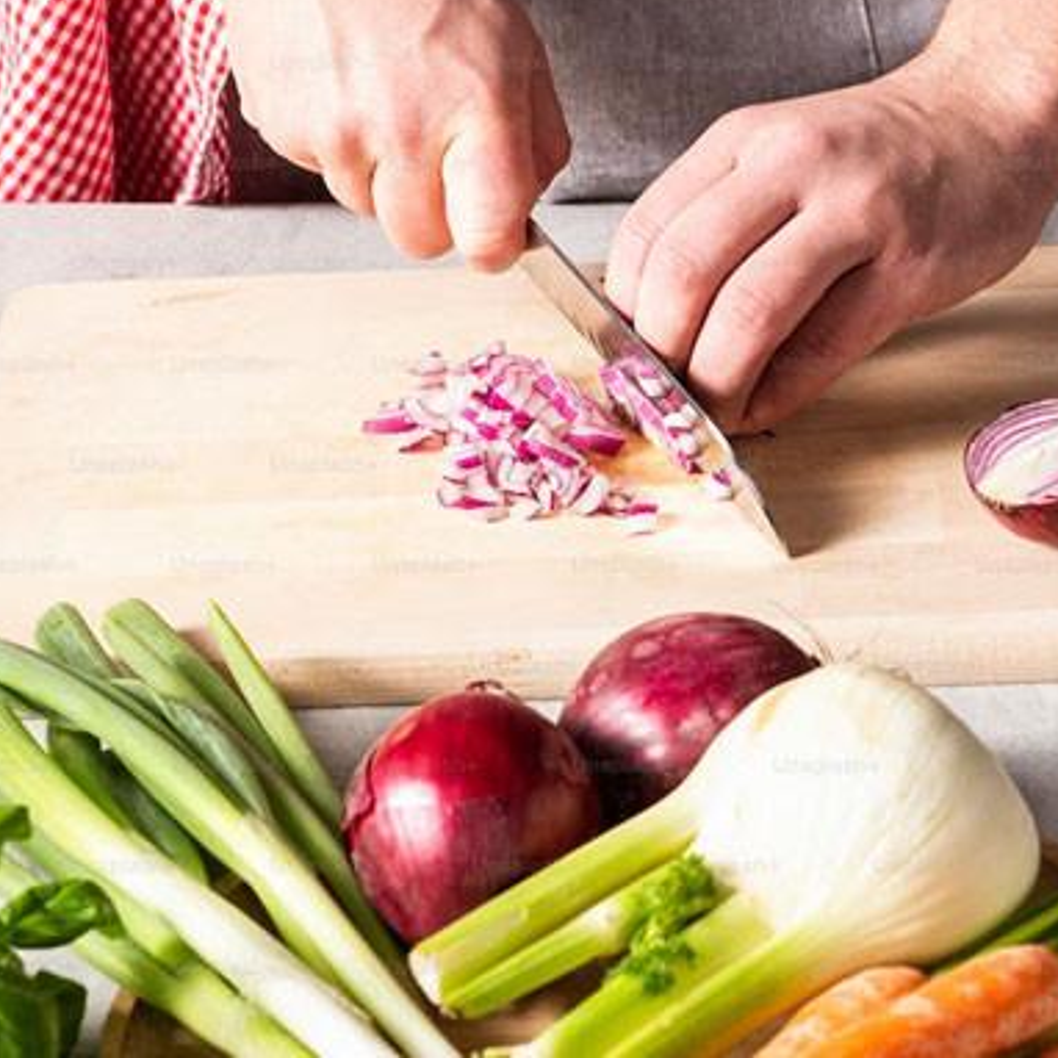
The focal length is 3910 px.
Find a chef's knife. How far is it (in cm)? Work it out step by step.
Pixel: (641, 369)
Edges: (527, 234), (790, 552)
Size in pixels = sqrt((790 - 527)**2 + (552 - 234)**2) = 413 px
Actual size ~ 13.3 cm
Depth = focal length * actual size / size in pixels = 3910 * 13.3 / 413 = 125.9 cm
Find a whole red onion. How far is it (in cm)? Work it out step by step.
Pixel: (668, 699)
Edges: (591, 760), (768, 627)
Size in pixels = sqrt((768 - 591)**2 + (760 - 627)**2) = 221 px
Actual size ~ 6.1 cm
Depth = focal length * actual size / size in pixels = 3910 * 6.1 / 221 = 107.9 cm
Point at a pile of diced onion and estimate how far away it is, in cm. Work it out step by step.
Pixel: (530, 436)
Edges: (378, 411), (729, 480)
Size in pixels = sqrt((729 - 378)**2 + (480 - 411)**2) = 358 px
Actual size ~ 11.5 cm
Depth = focal length * actual size / size in pixels = 3910 * 11.5 / 358 = 125.6 cm
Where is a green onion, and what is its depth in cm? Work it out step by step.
Pixel: (275, 718)
Edges: (209, 605), (339, 823)
Size in pixels = sqrt((339 - 209)**2 + (823 - 605)**2) = 254 px
Actual size ~ 7.2 cm
Depth = focal length * actual size / size in pixels = 3910 * 7.2 / 254 = 110.8 cm
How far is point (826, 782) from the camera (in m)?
1.031
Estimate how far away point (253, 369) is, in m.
1.302
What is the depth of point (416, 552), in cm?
121.1
